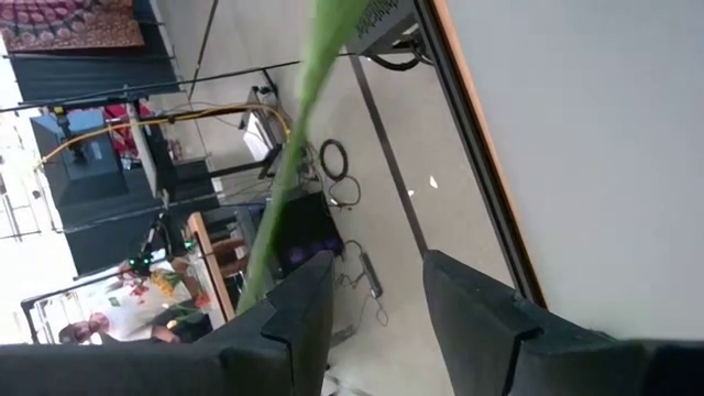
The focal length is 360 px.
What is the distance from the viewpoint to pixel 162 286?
97.08 inches

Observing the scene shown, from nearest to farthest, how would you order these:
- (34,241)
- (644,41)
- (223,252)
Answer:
1. (644,41)
2. (223,252)
3. (34,241)

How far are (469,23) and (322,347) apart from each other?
42.8cm

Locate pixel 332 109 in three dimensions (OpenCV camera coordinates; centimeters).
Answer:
(-13.5, -56.1, 216.8)

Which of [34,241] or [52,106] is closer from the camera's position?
[52,106]

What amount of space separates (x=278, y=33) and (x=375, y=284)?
5.954ft

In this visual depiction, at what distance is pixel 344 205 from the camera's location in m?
2.34

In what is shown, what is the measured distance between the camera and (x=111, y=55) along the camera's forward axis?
428.5cm

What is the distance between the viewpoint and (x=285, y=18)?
2321 millimetres

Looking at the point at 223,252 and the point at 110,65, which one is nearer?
the point at 223,252

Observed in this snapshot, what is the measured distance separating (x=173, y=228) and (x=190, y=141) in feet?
8.01

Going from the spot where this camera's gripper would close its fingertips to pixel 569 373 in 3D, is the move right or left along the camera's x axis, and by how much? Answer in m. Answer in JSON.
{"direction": "right", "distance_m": 0.019}

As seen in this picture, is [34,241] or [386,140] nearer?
[386,140]

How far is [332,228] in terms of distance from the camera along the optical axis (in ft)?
8.11

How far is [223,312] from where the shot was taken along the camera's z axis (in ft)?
7.35

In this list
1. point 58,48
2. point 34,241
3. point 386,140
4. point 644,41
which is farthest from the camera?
point 58,48

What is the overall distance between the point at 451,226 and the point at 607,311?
129.7cm

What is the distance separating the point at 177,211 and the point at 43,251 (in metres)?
1.80

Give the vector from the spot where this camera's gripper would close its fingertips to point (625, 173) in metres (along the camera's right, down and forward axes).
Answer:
(0.236, -0.045, 0.211)

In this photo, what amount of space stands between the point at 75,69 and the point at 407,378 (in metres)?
4.80

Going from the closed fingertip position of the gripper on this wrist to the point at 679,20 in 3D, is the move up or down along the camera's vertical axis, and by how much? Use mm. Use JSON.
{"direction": "up", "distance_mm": 156}

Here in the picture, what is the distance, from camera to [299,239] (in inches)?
91.61

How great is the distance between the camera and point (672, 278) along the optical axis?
31.0 centimetres

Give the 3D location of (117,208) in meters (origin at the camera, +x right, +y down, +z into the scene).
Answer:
(-2.597, 0.073, 3.858)

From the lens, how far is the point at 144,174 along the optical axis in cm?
229.5

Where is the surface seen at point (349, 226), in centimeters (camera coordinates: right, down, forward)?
(-3.7, 16.1, 237.1)

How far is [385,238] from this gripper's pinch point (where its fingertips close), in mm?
1998
